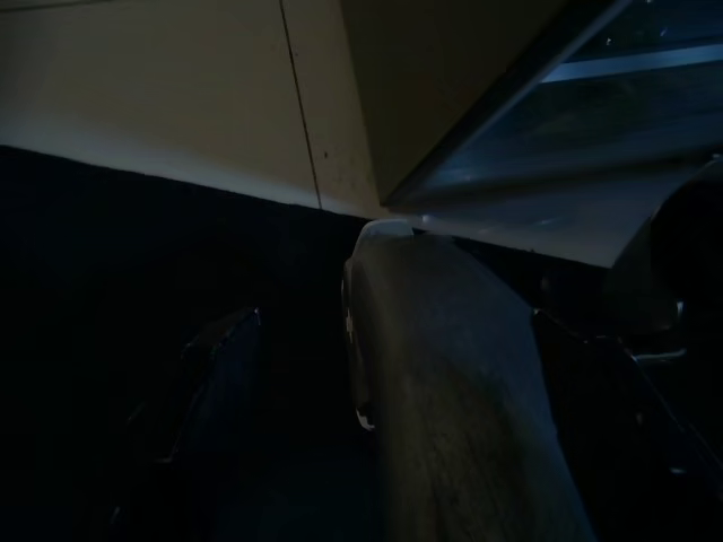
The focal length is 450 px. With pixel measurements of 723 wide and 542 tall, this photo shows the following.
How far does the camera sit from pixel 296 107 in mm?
597

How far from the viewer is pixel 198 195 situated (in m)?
0.565

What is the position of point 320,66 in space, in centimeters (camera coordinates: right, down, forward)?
(-5.4, -27.4, 60.4)

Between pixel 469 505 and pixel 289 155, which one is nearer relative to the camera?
pixel 469 505

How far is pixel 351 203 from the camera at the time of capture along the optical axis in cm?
59.7

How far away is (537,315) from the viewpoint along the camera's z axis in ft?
0.341

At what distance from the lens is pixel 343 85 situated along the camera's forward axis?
1.980ft

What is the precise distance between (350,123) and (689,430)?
58.1cm

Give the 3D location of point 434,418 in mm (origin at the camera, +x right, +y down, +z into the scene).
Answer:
(19, 38, 116)

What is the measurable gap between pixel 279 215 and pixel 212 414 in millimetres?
515

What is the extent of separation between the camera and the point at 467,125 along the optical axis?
11.97 inches

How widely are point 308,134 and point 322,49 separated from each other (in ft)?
0.395

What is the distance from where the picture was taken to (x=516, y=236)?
62.2 cm

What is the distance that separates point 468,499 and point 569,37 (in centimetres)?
19.6

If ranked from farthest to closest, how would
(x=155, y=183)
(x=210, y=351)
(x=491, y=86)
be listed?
(x=155, y=183) → (x=491, y=86) → (x=210, y=351)

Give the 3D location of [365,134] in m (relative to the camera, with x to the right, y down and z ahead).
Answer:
(0.006, -0.180, 0.599)

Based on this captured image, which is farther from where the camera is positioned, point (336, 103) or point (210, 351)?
point (336, 103)

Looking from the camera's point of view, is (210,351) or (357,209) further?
(357,209)

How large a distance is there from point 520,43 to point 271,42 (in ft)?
1.545

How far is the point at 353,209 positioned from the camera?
59.6 cm

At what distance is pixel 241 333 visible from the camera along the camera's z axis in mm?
90

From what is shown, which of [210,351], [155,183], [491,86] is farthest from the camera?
[155,183]

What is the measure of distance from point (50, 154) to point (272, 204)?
0.887 feet
